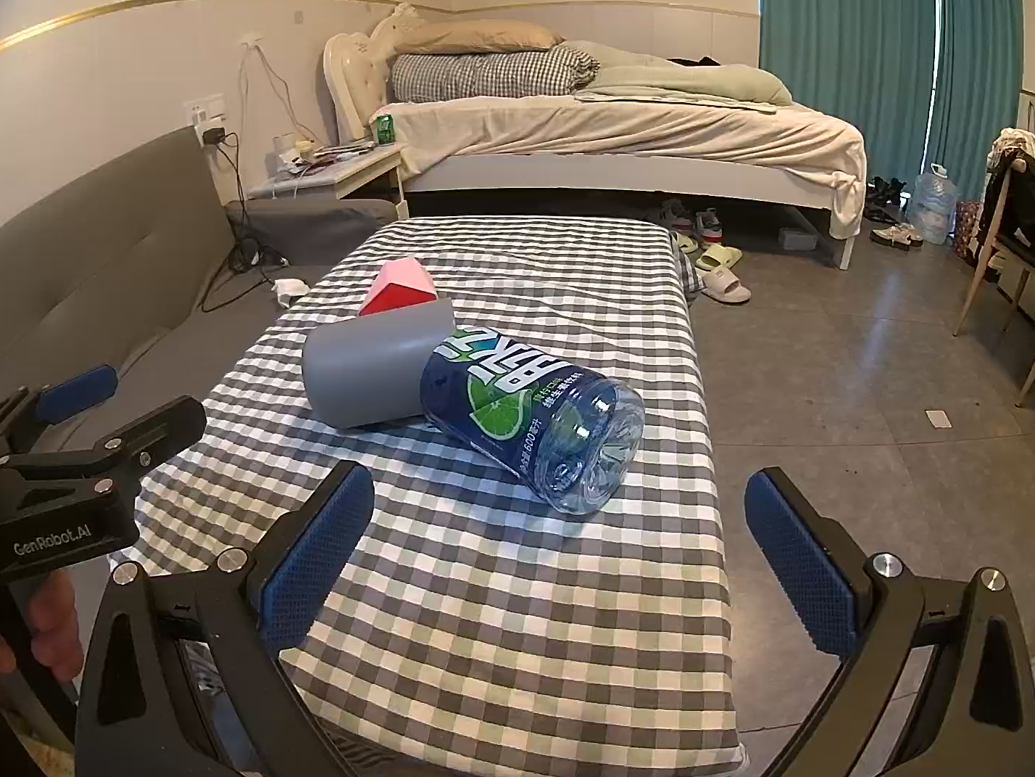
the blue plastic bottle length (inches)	4.7
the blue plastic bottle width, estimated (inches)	2.3
